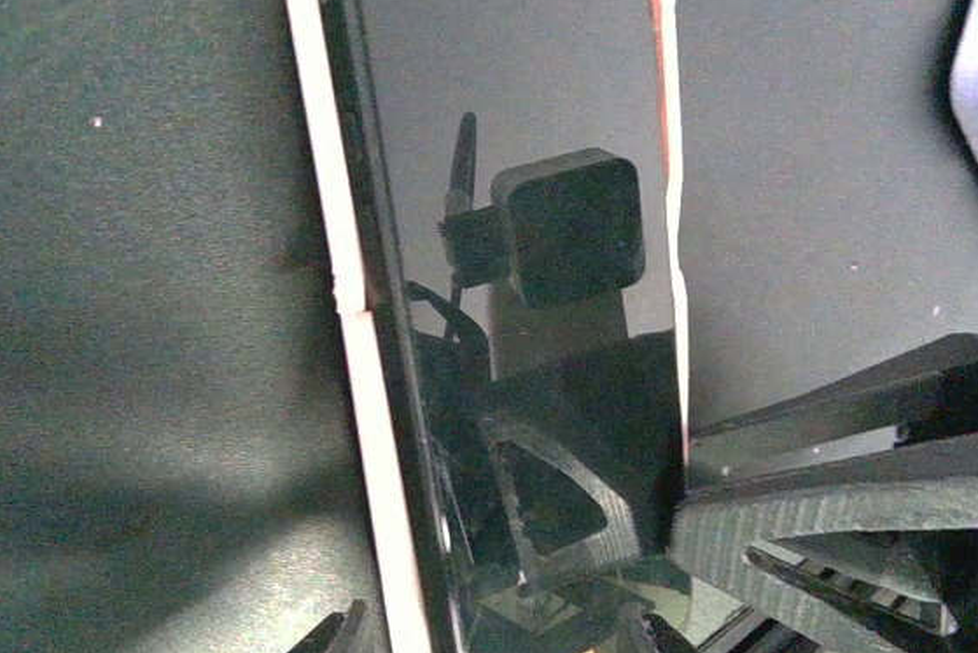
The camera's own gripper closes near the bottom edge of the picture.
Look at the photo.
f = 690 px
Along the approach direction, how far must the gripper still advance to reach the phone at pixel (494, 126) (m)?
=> 0.045 meters
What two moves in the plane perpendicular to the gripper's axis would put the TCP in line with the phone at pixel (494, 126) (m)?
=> 0.001 meters left; 0.065 meters up
